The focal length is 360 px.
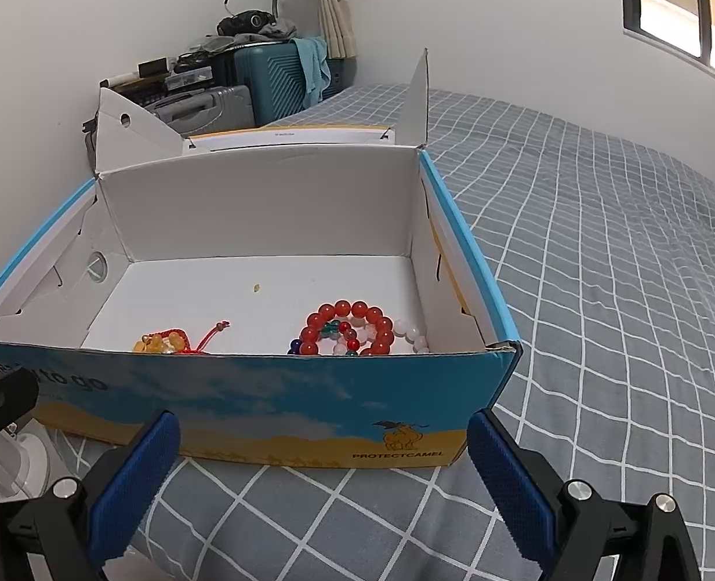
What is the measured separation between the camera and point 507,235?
0.432 meters

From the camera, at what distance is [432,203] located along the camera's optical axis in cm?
25.5

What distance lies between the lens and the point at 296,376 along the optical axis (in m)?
0.136

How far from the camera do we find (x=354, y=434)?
170 mm

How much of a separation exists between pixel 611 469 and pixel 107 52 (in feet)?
4.157

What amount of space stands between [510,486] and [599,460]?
193 millimetres

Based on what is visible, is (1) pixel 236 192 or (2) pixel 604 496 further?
(1) pixel 236 192

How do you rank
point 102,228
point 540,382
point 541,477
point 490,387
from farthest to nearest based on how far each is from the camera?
point 102,228, point 540,382, point 490,387, point 541,477

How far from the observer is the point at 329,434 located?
0.556 ft

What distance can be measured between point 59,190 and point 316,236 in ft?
2.840

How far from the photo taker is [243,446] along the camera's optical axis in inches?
7.22

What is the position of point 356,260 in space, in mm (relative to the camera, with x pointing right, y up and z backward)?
(-1, 31, -366)

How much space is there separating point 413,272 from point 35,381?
0.322 metres

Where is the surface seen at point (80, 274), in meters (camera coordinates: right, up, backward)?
(-0.272, 0.021, -0.275)

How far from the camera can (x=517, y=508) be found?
0.231 feet

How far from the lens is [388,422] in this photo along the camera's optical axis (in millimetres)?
163

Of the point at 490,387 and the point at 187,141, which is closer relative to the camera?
the point at 490,387
